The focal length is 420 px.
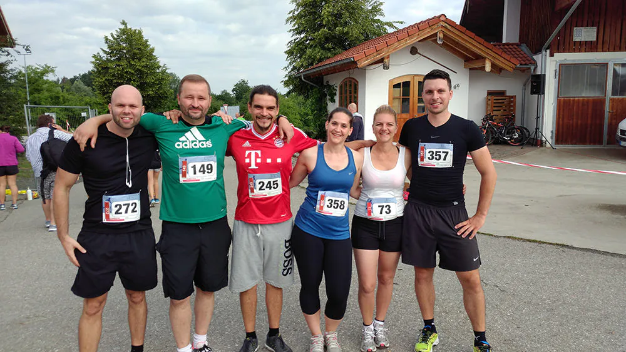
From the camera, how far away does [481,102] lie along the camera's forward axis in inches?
648

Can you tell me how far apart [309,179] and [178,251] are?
3.33 feet

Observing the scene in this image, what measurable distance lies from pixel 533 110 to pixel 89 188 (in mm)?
16608

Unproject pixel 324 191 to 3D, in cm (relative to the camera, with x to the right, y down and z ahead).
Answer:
(8, 11, 297)

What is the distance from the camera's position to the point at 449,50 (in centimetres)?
1475

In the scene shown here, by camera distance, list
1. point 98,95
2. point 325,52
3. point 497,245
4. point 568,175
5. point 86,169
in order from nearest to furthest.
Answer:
point 86,169, point 497,245, point 568,175, point 325,52, point 98,95

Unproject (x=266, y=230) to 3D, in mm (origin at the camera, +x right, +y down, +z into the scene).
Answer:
(-330, 385, 2994)

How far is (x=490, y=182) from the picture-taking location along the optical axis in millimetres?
2949

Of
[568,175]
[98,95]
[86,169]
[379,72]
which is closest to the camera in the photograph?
[86,169]

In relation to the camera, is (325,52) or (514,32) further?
(325,52)

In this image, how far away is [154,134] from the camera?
285 cm

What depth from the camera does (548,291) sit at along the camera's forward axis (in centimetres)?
402

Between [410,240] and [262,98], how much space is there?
1.46 m

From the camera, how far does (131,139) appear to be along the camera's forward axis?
2.72 m

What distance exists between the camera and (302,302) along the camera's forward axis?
3.03 meters

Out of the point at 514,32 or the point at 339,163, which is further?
the point at 514,32

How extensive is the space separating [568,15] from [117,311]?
15.2 metres

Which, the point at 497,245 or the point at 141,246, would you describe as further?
the point at 497,245

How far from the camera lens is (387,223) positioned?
10.0ft

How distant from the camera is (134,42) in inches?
1483

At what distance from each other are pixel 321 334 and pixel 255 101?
174 centimetres

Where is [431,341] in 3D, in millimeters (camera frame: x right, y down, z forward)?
(856, 1193, 3057)

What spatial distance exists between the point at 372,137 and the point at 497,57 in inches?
190
